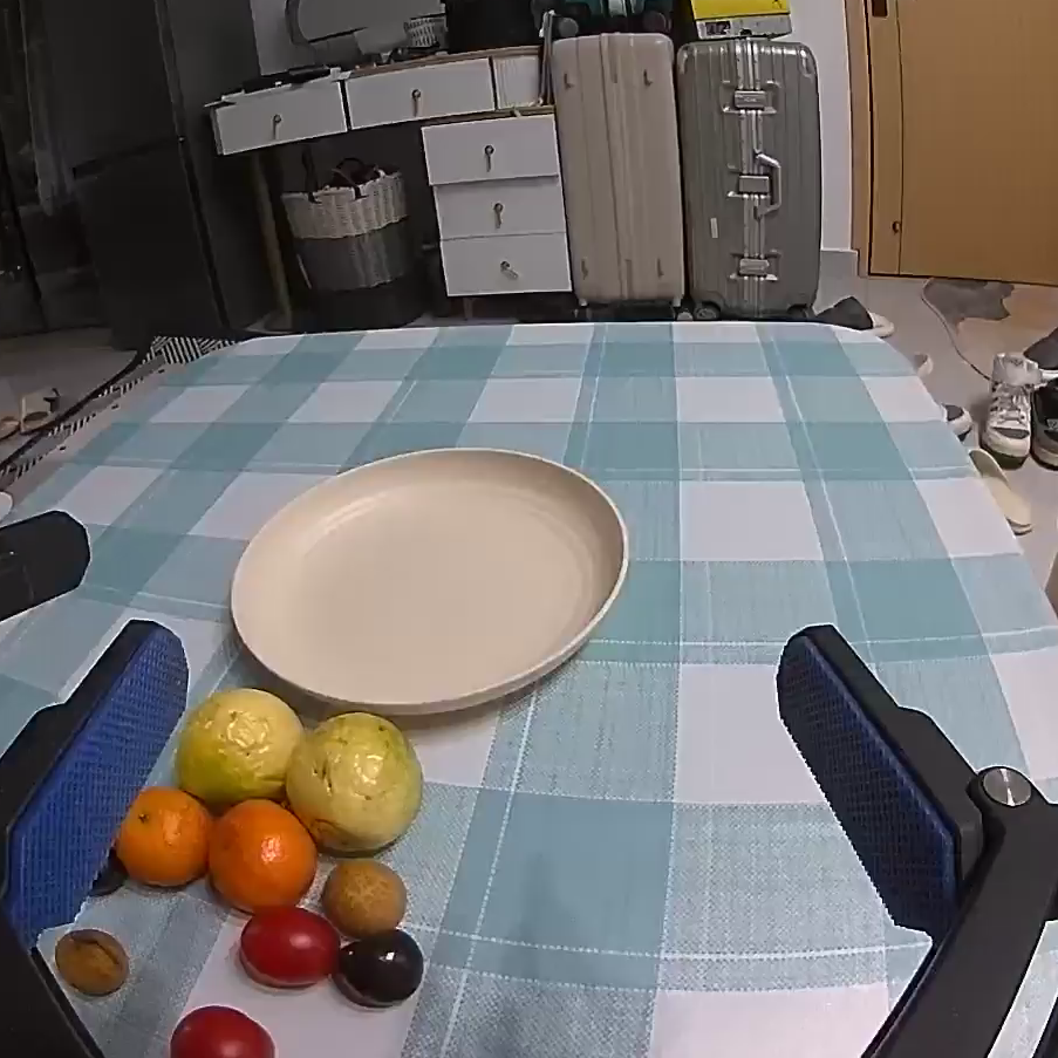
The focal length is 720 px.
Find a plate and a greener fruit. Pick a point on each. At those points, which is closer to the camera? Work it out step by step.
Plate: pixel (438, 578), depth: about 36.6 cm
Greener fruit: pixel (354, 779), depth: about 21.8 cm
Compare the depths: 21.8 < 36.6
Closer to the camera: greener fruit
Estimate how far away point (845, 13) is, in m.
1.685
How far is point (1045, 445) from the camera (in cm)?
106.0
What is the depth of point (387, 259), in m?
1.961
